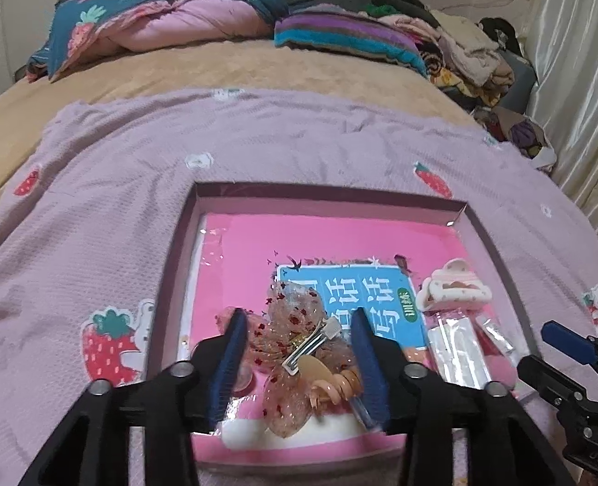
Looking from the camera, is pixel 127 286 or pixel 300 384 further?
pixel 127 286

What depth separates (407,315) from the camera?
222 millimetres

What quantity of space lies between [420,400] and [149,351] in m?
0.148

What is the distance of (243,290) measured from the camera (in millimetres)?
221

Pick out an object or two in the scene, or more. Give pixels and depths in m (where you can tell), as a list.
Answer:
- lilac strawberry-print spread (67, 231): 0.213 m
- shallow pink tray (330, 192): 0.272 m
- glittery pink bow hair clip (293, 319): 0.180 m
- orange coil hair tie (339, 383)

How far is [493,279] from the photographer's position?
9.62 inches

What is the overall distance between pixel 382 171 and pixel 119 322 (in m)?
0.337

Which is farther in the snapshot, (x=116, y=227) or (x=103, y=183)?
(x=103, y=183)

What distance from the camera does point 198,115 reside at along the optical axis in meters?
0.383

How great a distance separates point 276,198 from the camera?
269 millimetres

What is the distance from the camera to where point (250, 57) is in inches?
27.43

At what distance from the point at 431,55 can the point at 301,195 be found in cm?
147.0

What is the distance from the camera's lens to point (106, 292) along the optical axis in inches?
7.55

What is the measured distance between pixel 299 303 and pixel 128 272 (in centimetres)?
14.8

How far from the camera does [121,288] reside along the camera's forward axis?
19.9 cm

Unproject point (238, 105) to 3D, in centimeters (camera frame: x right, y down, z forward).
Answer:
(-9.8, -22.5, 41.8)

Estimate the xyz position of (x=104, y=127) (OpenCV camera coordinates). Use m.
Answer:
(-0.294, -0.176, 0.330)

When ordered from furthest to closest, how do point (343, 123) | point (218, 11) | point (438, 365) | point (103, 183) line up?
point (218, 11) > point (343, 123) > point (103, 183) > point (438, 365)
